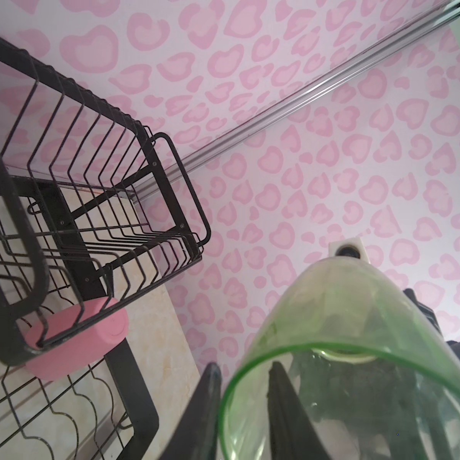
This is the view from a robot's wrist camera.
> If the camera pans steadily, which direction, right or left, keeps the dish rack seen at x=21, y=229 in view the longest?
left
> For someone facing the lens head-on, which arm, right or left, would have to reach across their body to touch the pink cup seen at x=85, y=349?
left
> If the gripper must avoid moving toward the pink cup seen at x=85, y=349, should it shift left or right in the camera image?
right
